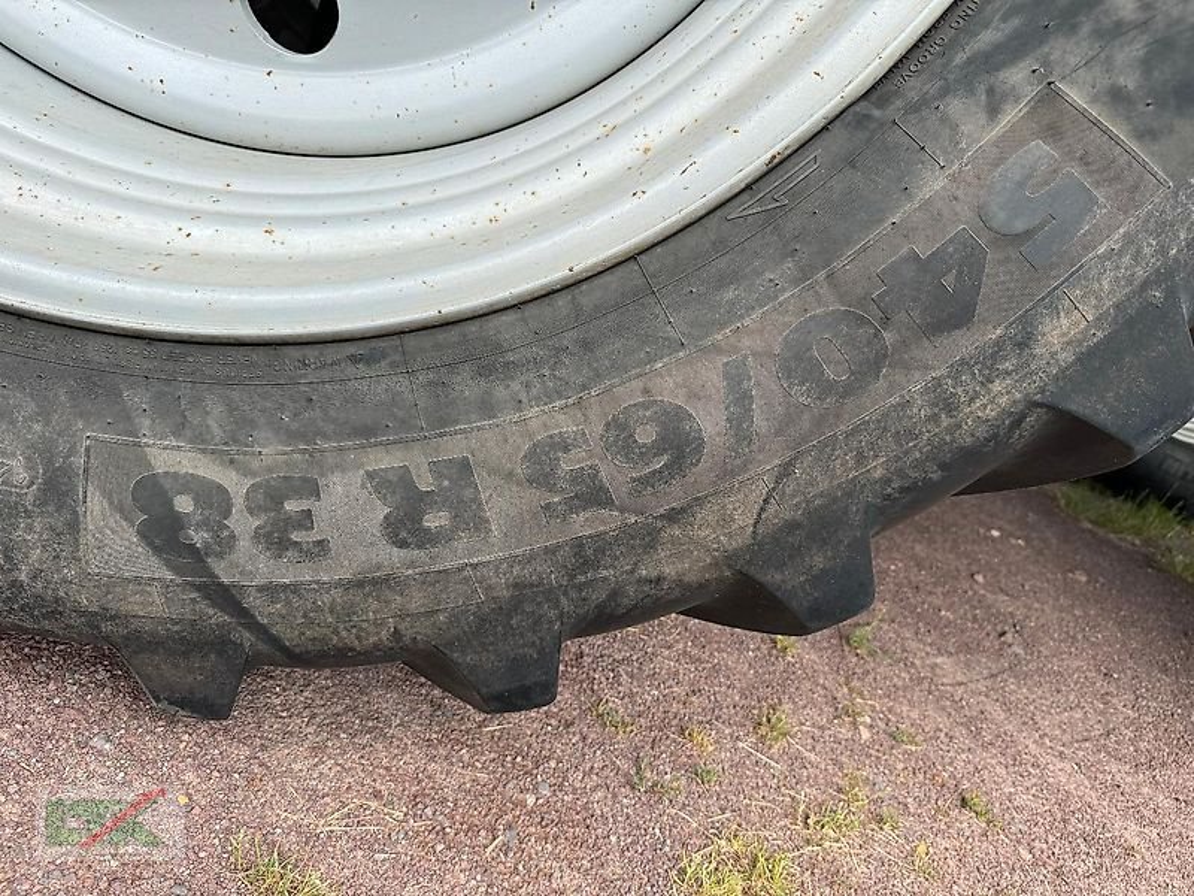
What does the tread lug at pixel column 797, row 583 measure across?
(a) 21 cm
(b) 7 cm
(c) 12 cm
Answer:
(b) 7 cm
So how far is the tread lug at pixel column 797, row 583 from the arrow marking on tire at pixel column 779, row 190?
(a) 25 cm
(b) 48 cm
Answer:
(a) 25 cm
Depth to the tread lug at pixel column 797, row 583, please.
(a) 112 cm
(b) 75 cm
Answer:
(a) 112 cm
